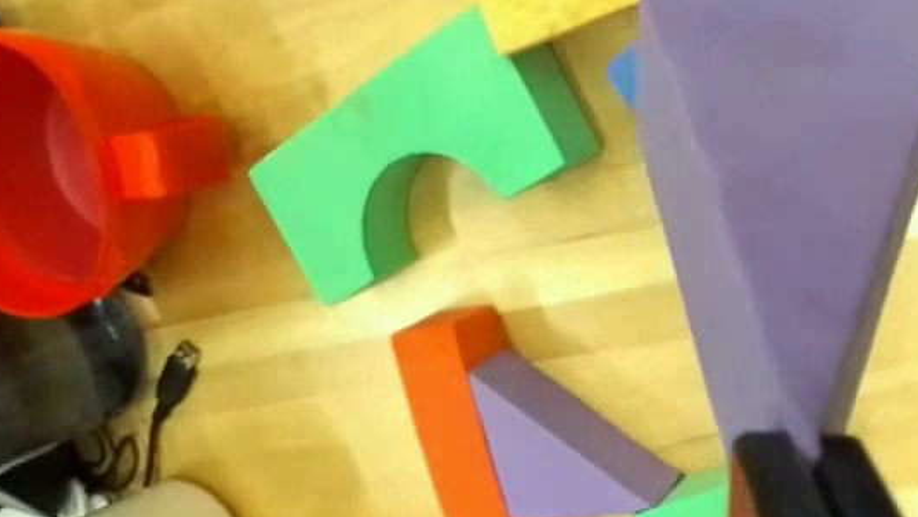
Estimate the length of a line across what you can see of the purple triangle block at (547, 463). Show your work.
Real span ~ 6.2 cm
Endpoints: (508, 516), (588, 408)
Apparent span = sqrt((588 - 508)**2 + (516 - 408)**2) = 134 px
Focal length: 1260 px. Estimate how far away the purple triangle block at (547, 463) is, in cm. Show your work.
Distance = focal length * real span / apparent span = 1260 * 6.2 / 134 = 58.3 cm
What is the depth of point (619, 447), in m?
0.575
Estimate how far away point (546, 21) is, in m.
0.501
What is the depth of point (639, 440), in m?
0.586
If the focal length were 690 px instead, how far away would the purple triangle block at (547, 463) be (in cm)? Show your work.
Distance = focal length * real span / apparent span = 690 * 6.2 / 134 = 31.9 cm
